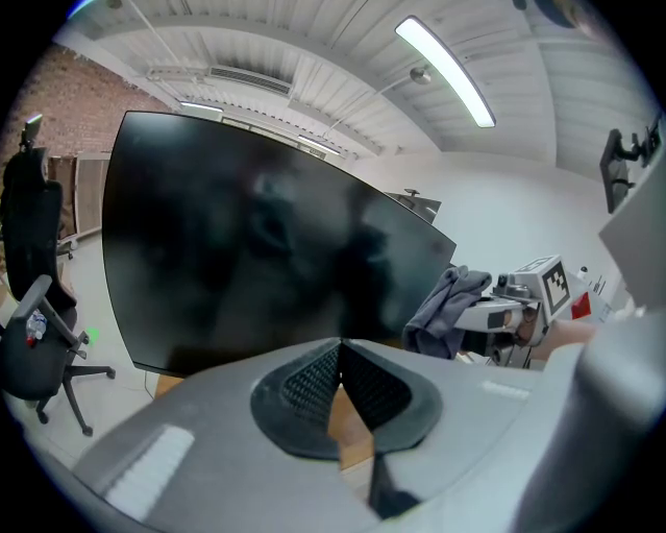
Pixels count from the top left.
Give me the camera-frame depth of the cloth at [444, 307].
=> The depth is 0.157 m.
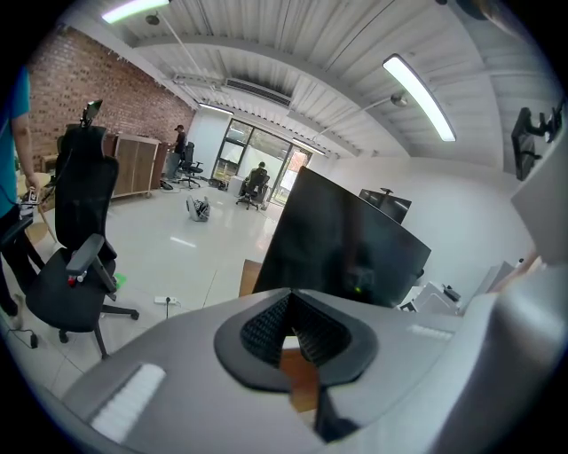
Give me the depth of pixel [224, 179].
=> The depth is 4.677 m.
